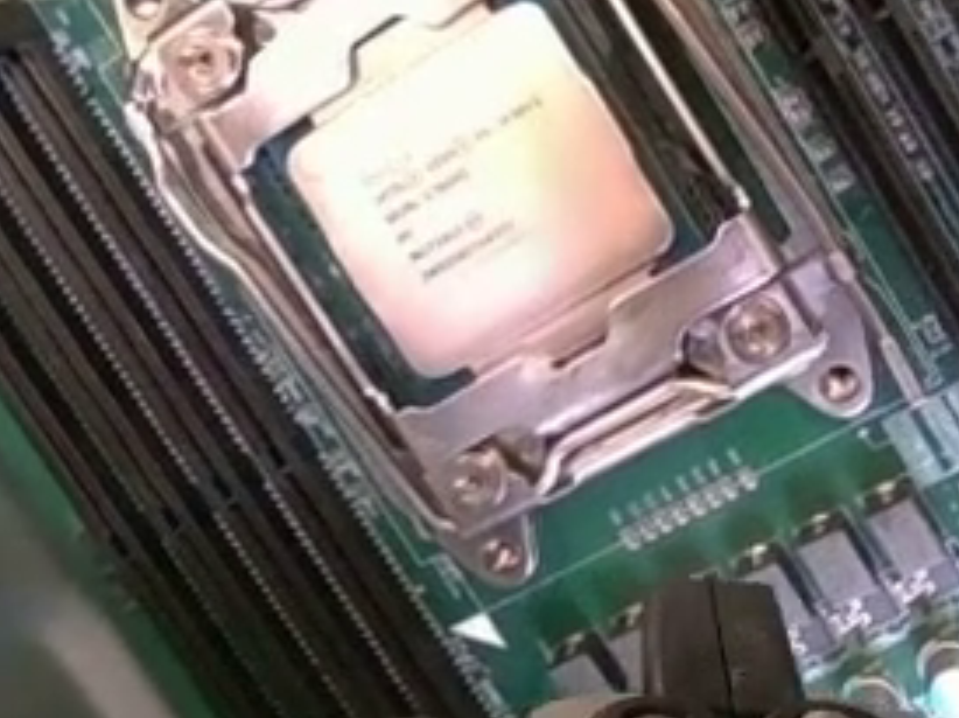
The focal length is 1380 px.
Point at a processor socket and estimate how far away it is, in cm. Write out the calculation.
Position in the image: (470, 131)
Opposite edges: (284, 336), (720, 32)
Span in pixels = √((720 − 284)² + (336 − 32)²) = 532 px
True span ≈ 7.6 cm
Depth = focal length × true span ÷ span in pixels = 1380 × 7.6 ÷ 532 = 19.7 cm
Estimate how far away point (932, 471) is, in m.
0.191
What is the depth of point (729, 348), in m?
0.186
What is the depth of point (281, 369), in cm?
20.4
